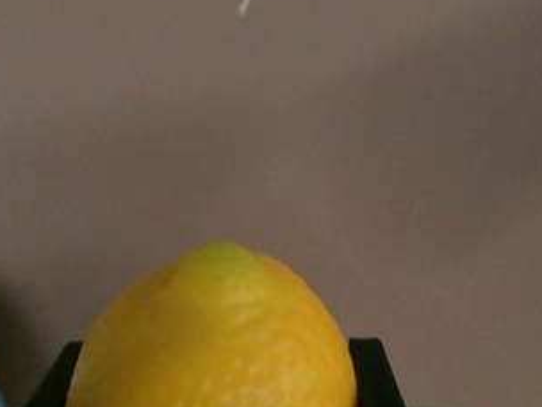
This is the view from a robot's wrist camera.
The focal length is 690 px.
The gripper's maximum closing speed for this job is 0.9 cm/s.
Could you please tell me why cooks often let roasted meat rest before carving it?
Resting lets the meat hold on to more of its juices when it is carved.

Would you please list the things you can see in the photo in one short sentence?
I can see a yellow citrus fruit that looks like a lemon, two dark gripper fingers and a plain brownish surface.

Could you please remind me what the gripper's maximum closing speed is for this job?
The gripper's maximum closing speed for this job is 0.9 cm/s.

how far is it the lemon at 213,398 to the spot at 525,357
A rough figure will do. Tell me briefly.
About 25 centimetres apart.

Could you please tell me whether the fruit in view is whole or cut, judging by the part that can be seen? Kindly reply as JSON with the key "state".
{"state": "whole"}

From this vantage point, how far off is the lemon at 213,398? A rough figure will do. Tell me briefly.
Maybe 12 centimetres.

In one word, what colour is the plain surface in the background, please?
Brown

